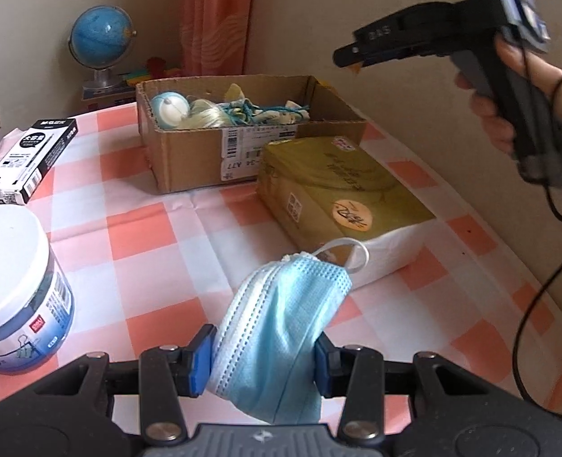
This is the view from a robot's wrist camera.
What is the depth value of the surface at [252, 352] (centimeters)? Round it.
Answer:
13 cm
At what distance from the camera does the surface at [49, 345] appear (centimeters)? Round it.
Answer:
17 cm
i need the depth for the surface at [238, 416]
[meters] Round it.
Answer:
0.17 m
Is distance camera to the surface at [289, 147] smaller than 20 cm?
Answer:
No
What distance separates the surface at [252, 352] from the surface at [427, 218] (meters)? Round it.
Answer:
0.19 m
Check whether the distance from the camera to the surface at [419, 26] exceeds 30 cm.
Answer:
No
